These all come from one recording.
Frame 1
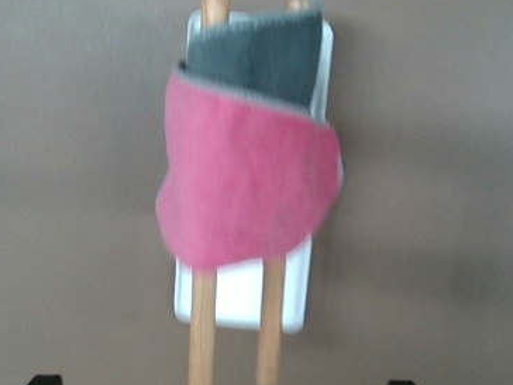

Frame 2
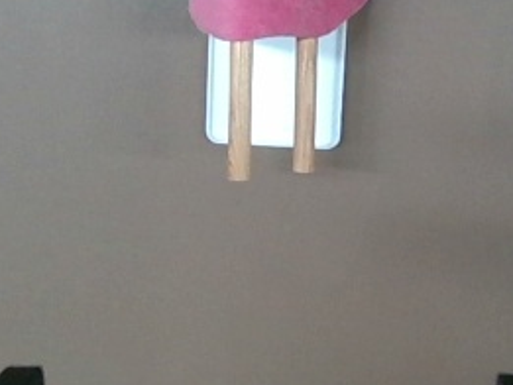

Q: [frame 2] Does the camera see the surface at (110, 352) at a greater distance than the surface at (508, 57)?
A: yep
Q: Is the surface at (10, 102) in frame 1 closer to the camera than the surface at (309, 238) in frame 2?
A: yep
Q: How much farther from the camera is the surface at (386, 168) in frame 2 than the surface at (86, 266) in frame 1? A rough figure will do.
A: 15 centimeters
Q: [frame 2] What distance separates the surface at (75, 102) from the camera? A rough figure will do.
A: 61 centimeters
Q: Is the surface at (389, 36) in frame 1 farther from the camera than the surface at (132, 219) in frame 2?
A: nope
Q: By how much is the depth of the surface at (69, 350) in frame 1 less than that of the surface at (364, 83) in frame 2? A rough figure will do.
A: 12 centimeters
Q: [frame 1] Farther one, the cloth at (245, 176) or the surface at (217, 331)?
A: the surface at (217, 331)
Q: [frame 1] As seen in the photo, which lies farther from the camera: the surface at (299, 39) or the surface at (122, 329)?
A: the surface at (122, 329)
